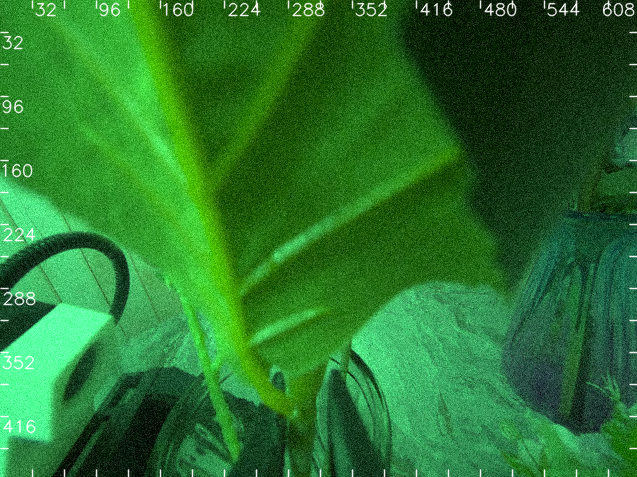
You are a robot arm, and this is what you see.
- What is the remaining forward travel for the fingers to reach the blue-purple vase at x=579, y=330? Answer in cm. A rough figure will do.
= 13
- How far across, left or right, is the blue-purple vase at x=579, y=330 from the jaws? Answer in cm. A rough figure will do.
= right 26
